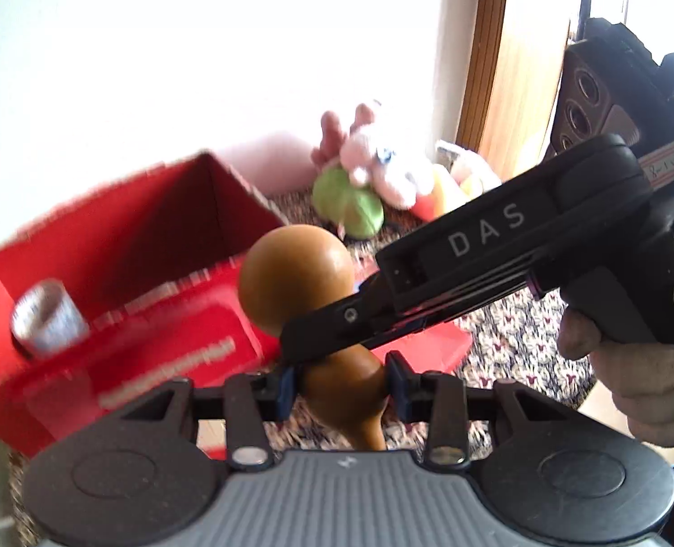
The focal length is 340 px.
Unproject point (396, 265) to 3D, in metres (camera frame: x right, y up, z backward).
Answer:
(0.015, 0.002, -0.082)

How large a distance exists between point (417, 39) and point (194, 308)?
1.818 feet

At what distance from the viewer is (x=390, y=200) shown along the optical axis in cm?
39.0

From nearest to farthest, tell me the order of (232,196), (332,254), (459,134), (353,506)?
1. (353,506)
2. (332,254)
3. (232,196)
4. (459,134)

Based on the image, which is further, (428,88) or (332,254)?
(428,88)

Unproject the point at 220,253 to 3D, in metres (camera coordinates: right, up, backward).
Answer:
(-0.150, 0.025, -0.413)

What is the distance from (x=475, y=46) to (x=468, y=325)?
1.799 ft

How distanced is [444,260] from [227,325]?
191 mm

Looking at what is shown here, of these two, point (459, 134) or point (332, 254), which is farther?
point (459, 134)

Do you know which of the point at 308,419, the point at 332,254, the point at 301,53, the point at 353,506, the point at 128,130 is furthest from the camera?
the point at 301,53

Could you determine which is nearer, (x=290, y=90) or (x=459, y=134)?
(x=290, y=90)

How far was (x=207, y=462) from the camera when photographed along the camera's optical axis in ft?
0.18

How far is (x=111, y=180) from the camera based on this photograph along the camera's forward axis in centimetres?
37.0

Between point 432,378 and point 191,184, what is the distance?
1.107ft

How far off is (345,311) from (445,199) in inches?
14.32

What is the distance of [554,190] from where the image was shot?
6.3 cm

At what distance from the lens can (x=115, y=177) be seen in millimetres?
371

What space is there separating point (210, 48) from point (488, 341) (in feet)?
1.60

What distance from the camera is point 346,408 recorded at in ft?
0.38

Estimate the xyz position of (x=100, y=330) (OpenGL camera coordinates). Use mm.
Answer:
(-141, -33, -161)

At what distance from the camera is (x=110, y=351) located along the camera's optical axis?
17.3 centimetres

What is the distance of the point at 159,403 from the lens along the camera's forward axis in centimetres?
8.0

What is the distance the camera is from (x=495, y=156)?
26.11 inches
